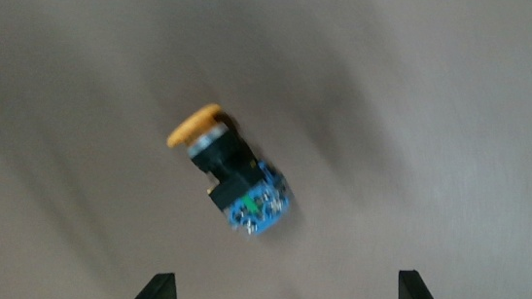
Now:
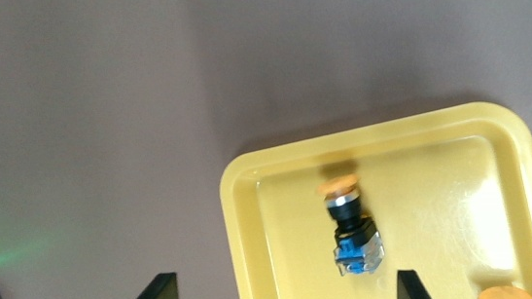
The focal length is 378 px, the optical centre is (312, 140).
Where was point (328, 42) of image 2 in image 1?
out of view
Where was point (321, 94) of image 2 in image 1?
out of view
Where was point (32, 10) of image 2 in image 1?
out of view
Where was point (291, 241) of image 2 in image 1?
out of view
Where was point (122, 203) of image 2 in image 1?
out of view
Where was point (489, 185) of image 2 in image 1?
out of view
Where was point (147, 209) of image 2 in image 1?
out of view
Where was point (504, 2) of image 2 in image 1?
out of view
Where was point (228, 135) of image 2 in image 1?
out of view
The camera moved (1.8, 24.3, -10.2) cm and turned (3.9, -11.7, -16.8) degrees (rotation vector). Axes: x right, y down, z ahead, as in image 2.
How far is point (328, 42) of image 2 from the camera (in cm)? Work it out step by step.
Match in image 1: out of view, so can't triangulate
Estimated depth: about 34.1 cm
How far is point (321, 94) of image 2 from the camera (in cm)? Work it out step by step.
Match in image 1: out of view, so can't triangulate
Estimated depth: about 34.5 cm
